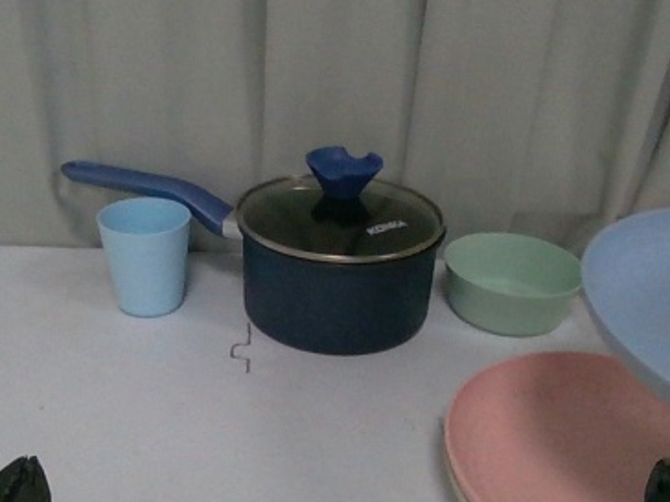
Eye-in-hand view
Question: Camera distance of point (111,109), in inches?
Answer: 24.7in

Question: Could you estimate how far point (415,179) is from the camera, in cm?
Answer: 68.5cm

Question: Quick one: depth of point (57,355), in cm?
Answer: 55.3cm

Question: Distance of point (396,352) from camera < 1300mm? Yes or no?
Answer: yes

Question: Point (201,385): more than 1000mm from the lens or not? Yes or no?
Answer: no

